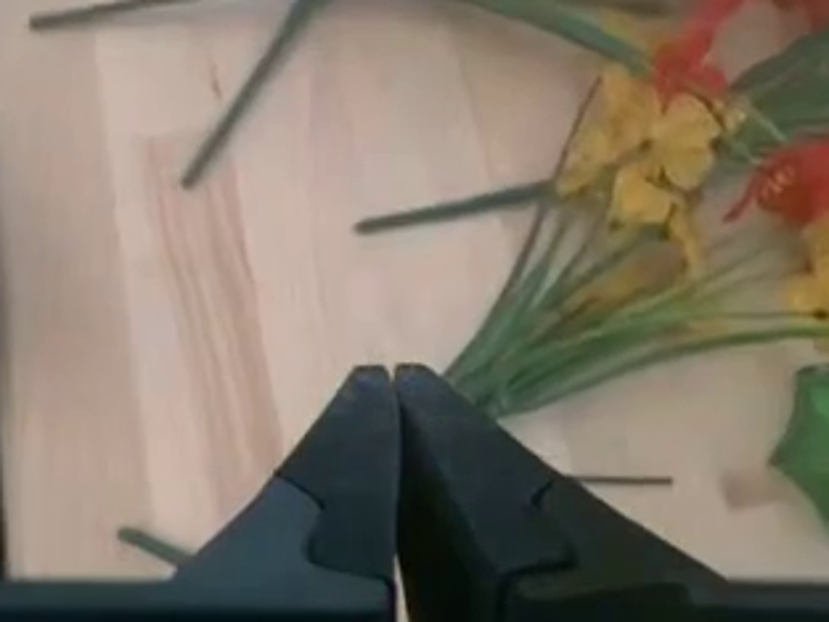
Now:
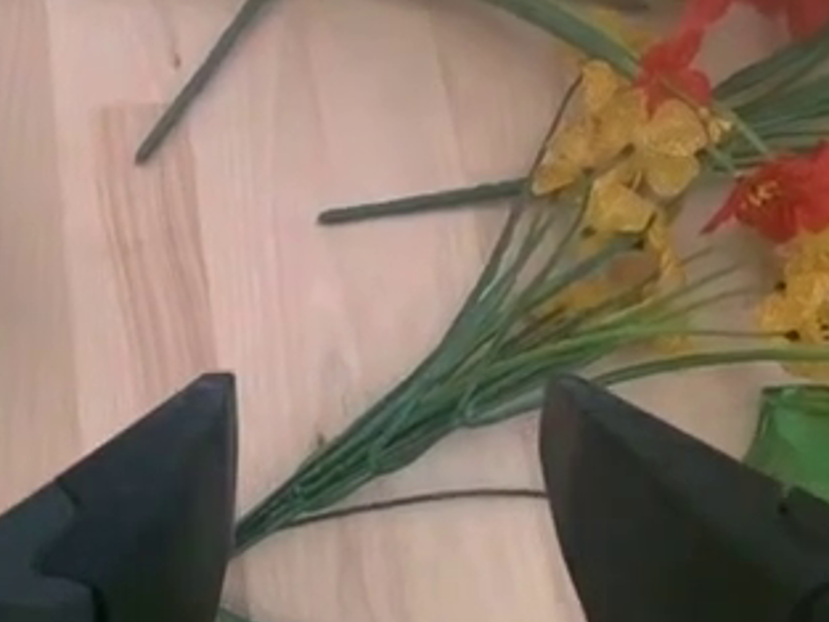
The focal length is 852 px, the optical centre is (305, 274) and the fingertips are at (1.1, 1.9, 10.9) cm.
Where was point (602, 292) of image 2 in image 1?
[631, 282]
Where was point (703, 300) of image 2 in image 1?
[731, 284]
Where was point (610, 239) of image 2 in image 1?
[636, 232]
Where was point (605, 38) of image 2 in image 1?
[619, 41]
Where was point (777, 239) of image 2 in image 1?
[800, 223]
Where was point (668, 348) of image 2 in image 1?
[698, 331]
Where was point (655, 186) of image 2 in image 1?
[674, 179]
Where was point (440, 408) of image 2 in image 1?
[479, 399]
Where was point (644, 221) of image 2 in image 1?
[665, 212]
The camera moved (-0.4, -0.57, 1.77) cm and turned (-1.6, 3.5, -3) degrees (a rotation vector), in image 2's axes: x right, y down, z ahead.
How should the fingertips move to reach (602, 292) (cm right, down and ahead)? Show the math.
In image 1: (631, 282)
Lens distortion: small
Without the rotation = (631, 282) rotated by (1.6, -3.5, 3) degrees = (572, 274)
Parallax in x = 572 - 602 = -30 px
Pixels from centre = 572 - 305 = 267 px
Depth = (focal length * move right - pixels from centre * move ahead) / parallax = (852 * (-0.4) - 267 * 1.77) / (-30) = (-340.8 - 472.59) / (-30) = -813.39 / (-30) = 27.1 cm
Right of the camera = (x - centre x) * depth / focal length = (602 - 305) * 27.1 / 852 = 9.4 cm
Down from the camera = (y - centre y) * depth / focal length = (292 - 274) * 27.1 / 852 = 0.6 cm
From the fingertips = (right, down, depth) - fingertips = (9.4, 0.6, 27.1) - (1.1, 1.9, 10.9) = (8.3, -1.3, 16.2) cm
Between the fingers? no
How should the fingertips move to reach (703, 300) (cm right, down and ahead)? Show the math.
In image 1: (731, 284)
Lens distortion: small
Without the rotation = (731, 284) rotated by (1.6, -3.5, 3) degrees = (667, 281)
Parallax in x = 667 - 703 = -36 px
Pixels from centre = 667 - 305 = 362 px
Depth = (focal length * move right - pixels from centre * move ahead) / parallax = (852 * (-0.4) - 362 * 1.77) / (-36) = (-340.8 - 640.74) / (-36) = -981.54 / (-36) = 27.3 cm
Right of the camera = (x - centre x) * depth / focal length = (703 - 305) * 27.3 / 852 = 12.8 cm
Down from the camera = (y - centre y) * depth / focal length = (300 - 274) * 27.3 / 852 = 0.8 cm
From the fingertips = (right, down, depth) - fingertips = (12.8, 0.8, 27.3) - (1.1, 1.9, 10.9) = (11.7, -1.1, 16.4) cm
Between the fingers? no
